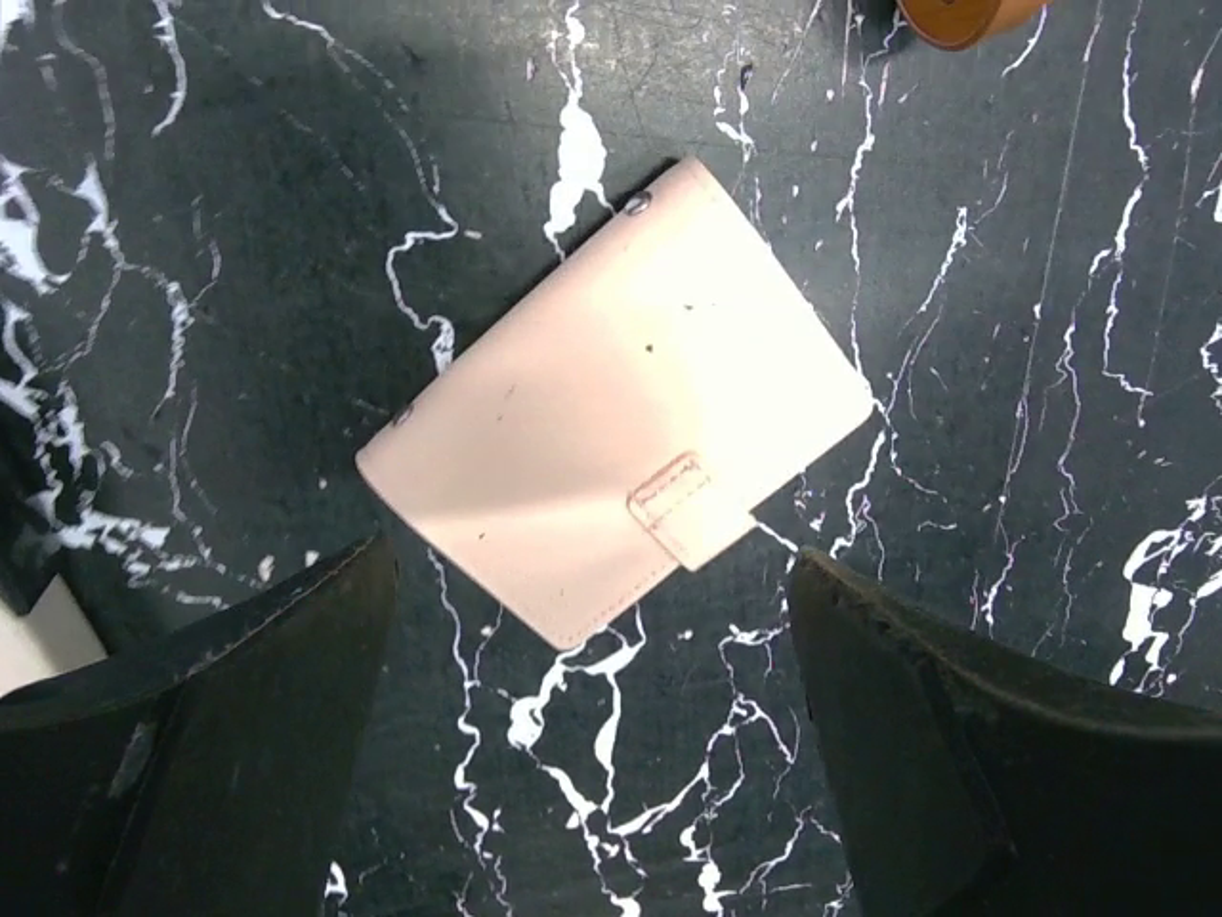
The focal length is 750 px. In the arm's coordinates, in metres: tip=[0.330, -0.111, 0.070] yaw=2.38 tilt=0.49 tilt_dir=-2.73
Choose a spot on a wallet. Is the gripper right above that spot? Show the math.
Wallet: at (604, 440)
Where the gripper would land: (562, 483)
Gap right in the image ≈ 0.009 m
Gap up in the image ≈ 0.010 m
Image right, in the arm's axes = (cos(yaw), sin(yaw)) = (cos(2.38), sin(2.38)) = (-0.724, 0.690)
Image up, in the arm's axes = (-sin(yaw), cos(yaw)) = (-0.690, -0.724)
Move = gap right * image right + gap up * image up = 0.009 * (-0.724, 0.690) + 0.010 * (-0.690, -0.724) = (-0.013, -0.001) m
Target = tip + move = (0.330, -0.111) + (-0.013, -0.001) = (0.317, -0.112) m
Length of the move = sqrt((-0.013)^2 + (-0.001)^2) = 0.013 m
Lined up (within 0.02 m)? 0.013 < 0.02, so yes
